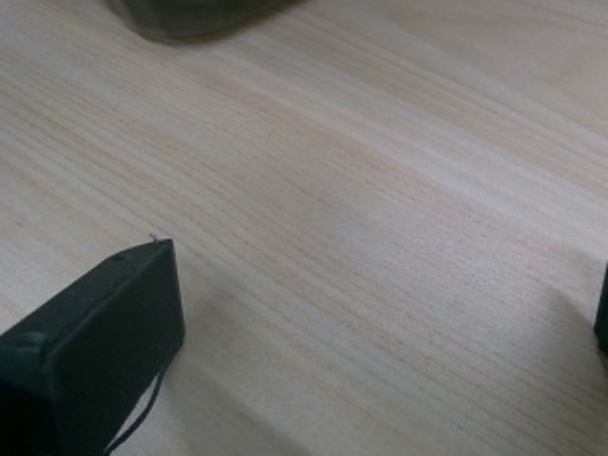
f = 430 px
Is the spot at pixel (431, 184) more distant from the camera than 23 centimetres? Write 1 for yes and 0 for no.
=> 0
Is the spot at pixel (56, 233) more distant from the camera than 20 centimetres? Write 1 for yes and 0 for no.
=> 0
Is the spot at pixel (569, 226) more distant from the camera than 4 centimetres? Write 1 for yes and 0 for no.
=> 1
